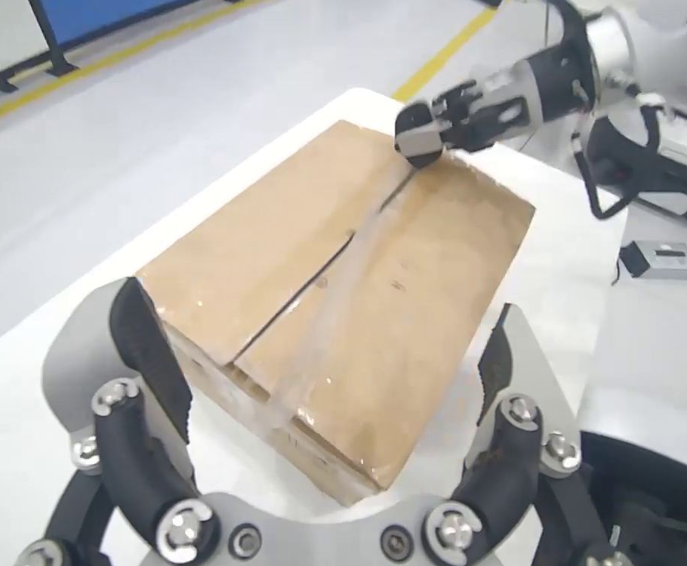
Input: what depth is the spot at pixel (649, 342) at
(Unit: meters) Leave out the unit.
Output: 1.20
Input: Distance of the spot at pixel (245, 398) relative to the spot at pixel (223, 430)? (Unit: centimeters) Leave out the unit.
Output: 15
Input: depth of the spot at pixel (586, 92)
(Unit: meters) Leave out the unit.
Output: 0.27
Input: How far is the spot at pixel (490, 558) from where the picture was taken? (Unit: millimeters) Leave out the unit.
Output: 57
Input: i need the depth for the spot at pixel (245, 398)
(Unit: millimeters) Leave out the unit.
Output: 242
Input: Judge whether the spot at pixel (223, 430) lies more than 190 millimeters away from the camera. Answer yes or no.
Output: Yes
